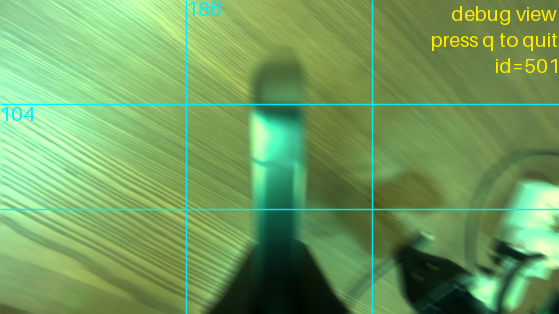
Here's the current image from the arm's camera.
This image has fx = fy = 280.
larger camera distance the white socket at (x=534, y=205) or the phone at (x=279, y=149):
the white socket
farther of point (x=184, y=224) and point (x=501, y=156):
point (x=501, y=156)
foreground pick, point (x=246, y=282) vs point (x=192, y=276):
point (x=246, y=282)
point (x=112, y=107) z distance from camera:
254 millimetres
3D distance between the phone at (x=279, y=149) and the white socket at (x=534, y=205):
460 millimetres
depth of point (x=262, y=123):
56 millimetres
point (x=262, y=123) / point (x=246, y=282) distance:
38 millimetres
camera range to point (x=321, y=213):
340 millimetres
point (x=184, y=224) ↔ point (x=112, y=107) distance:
139 millimetres
